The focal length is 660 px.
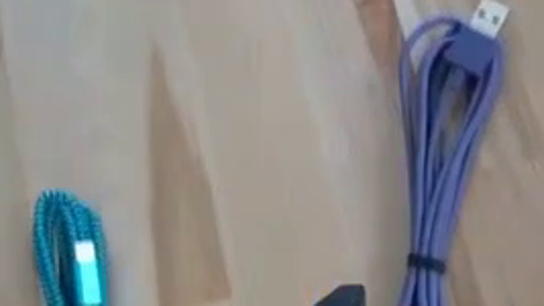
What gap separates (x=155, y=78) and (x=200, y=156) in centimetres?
4.2

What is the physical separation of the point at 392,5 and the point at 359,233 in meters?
0.096

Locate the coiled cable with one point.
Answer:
(437, 227)

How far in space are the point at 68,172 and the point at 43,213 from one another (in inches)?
1.01

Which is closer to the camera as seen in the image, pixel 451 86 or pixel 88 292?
pixel 451 86

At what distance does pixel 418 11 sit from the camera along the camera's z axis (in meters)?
0.270

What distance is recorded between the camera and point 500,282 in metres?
0.232

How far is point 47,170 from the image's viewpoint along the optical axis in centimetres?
31.4

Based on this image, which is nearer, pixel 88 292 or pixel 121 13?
pixel 88 292

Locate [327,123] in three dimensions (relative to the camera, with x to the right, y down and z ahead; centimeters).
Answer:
(2.3, -1.2, 27.3)

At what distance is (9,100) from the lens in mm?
331

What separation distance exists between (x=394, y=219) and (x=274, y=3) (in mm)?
109

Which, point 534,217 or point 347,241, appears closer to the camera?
point 534,217

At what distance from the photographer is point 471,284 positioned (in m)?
0.236

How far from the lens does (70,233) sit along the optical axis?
0.936 ft

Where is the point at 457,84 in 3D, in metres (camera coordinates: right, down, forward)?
(0.072, -0.027, 0.250)

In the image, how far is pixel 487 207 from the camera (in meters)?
0.241

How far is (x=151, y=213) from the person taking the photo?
0.954 feet
